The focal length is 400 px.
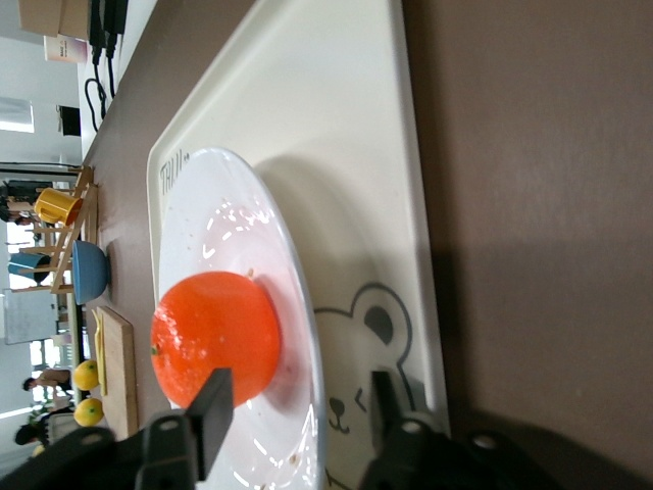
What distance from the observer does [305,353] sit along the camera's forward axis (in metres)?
0.19

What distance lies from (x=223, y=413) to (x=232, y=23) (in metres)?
0.25

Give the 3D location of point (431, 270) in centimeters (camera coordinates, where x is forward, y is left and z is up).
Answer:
(14.3, -3.7, -0.8)

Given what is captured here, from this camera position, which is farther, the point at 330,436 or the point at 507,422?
the point at 330,436

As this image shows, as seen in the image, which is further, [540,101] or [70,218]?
[70,218]

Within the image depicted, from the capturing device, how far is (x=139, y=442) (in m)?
0.11

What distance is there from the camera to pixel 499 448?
102mm

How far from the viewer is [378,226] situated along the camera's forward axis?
158 mm

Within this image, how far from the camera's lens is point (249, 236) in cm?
23.0

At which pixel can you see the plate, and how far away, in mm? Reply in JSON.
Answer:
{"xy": [225, 219], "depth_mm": 244}

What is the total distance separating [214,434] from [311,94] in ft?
0.50

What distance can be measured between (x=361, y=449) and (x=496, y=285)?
97 millimetres

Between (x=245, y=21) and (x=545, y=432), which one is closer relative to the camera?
(x=545, y=432)

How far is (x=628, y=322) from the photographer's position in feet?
0.32

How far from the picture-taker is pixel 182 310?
0.19 metres

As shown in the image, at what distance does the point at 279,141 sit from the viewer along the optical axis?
21.9cm

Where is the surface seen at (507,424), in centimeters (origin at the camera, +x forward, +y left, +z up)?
(12.4, -5.7, -5.6)

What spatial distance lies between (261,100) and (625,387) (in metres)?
0.21
